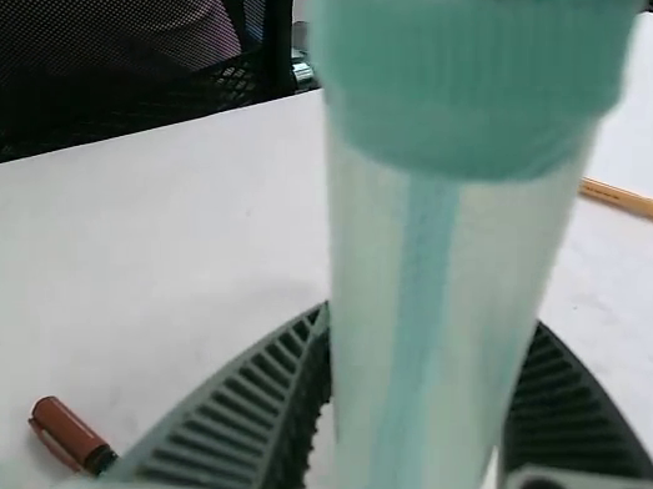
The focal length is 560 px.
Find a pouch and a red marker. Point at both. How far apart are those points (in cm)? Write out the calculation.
Pouch: at (450, 281), depth ≈ 8.2 cm
Red marker: at (70, 433), depth ≈ 22.2 cm
Gap across the image ≈ 15.1 cm
Depth gap = 22.2 - 8.2 = 14.0 cm
Straight-line distance = √(gap across the image² + depth gap²) = √(15.1² + 14.0²) = 20.6 cm
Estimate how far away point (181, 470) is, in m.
0.077
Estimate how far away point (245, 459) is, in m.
0.081
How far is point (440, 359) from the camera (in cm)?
9.0
